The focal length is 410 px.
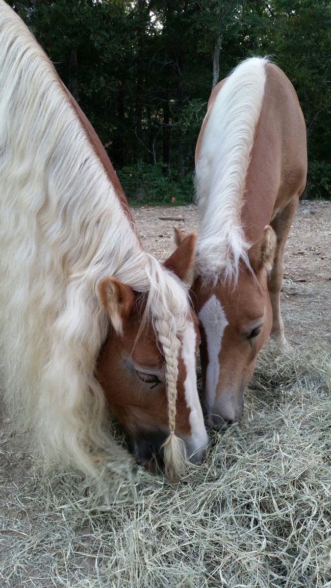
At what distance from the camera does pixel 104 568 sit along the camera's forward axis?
4.87 ft

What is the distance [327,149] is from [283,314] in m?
11.1

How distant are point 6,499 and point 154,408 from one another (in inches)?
32.7

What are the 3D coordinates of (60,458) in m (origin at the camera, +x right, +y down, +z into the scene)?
(-0.48, 0.74, 1.86)

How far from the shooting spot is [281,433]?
1925 millimetres

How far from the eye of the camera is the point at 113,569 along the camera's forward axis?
1.47 m

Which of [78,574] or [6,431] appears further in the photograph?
[6,431]

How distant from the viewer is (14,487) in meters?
1.92

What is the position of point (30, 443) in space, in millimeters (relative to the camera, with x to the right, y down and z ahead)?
(-696, 770, 2121)

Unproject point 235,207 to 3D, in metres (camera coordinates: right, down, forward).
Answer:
(0.37, -0.46, 2.20)

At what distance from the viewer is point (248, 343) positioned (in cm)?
207

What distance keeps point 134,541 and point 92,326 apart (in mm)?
809

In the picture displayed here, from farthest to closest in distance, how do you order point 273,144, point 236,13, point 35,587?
point 236,13 → point 273,144 → point 35,587

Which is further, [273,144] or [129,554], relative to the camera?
[273,144]

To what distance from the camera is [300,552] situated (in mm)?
1416

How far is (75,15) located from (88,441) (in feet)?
41.0

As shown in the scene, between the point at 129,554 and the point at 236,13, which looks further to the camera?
the point at 236,13

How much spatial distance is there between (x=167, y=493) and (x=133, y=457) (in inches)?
9.3

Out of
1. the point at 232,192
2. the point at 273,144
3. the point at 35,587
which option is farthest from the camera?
the point at 273,144

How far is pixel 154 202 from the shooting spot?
11.6 m

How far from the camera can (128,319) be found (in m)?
1.65

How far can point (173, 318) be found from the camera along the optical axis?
1.61 meters

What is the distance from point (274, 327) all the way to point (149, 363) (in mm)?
2044
